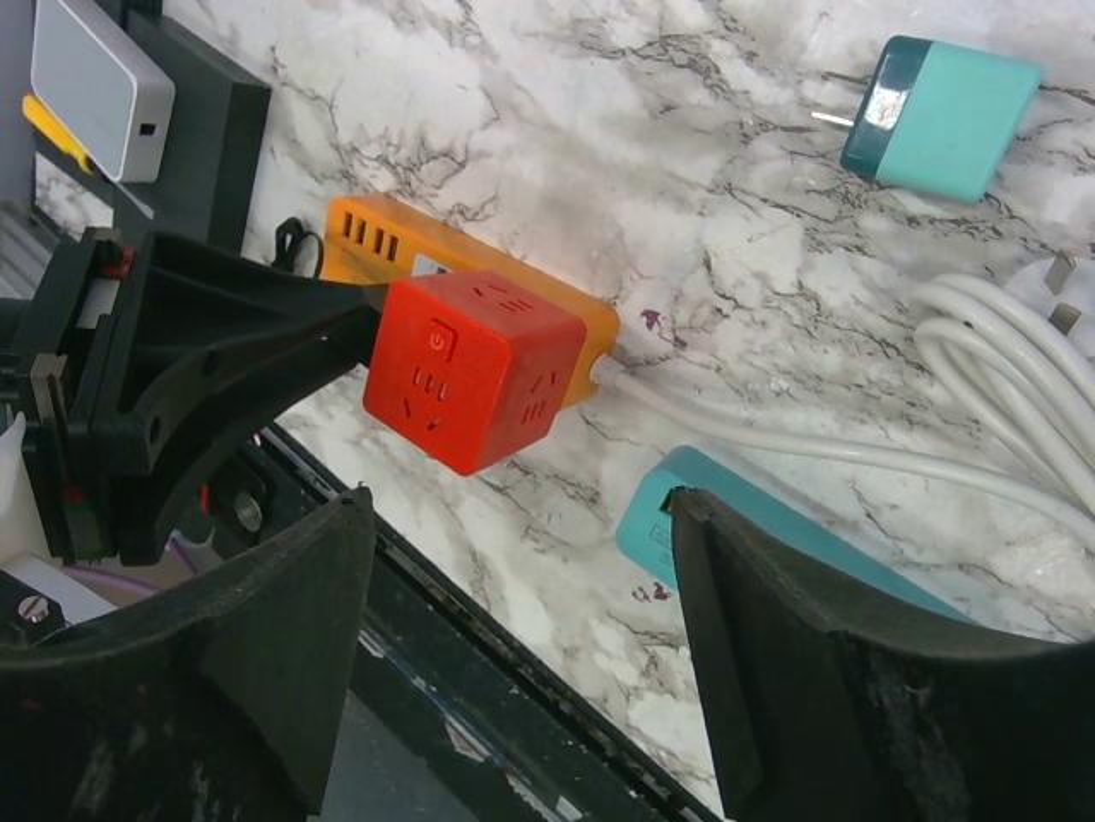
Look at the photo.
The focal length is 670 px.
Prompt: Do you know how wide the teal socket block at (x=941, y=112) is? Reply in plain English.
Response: The real width of the teal socket block at (x=941, y=112) is roughly 4.4 centimetres.

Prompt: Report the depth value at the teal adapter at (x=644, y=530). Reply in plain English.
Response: The teal adapter at (x=644, y=530) has a depth from the camera of 29.4 centimetres.

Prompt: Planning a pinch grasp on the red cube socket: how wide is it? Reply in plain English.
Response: The red cube socket is roughly 8.0 centimetres across.

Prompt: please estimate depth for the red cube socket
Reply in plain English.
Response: Looking through the camera, the red cube socket is about 23.9 centimetres away.

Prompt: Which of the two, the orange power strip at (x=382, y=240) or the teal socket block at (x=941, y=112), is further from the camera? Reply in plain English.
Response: When the orange power strip at (x=382, y=240) and the teal socket block at (x=941, y=112) are compared by camera distance, the farther is the orange power strip.

